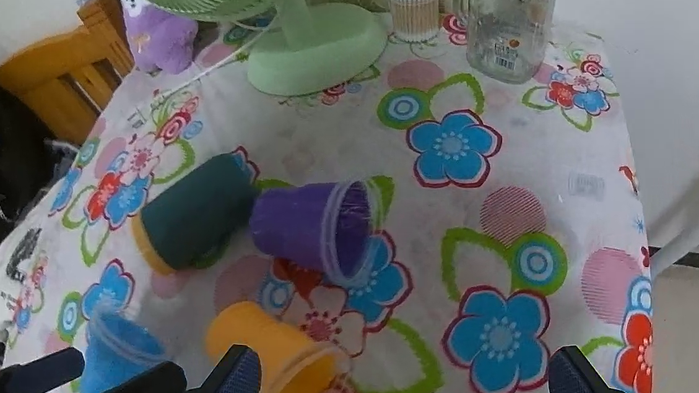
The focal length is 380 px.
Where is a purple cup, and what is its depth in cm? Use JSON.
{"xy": [314, 228], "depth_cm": 23.9}
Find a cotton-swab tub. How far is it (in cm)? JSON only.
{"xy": [412, 8], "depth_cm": 36.8}
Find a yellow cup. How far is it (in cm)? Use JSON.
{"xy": [277, 364], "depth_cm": 20.5}
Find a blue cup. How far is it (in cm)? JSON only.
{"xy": [119, 354], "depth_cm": 21.7}
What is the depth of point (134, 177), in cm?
36.9
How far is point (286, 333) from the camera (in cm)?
22.6
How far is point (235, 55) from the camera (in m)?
0.441
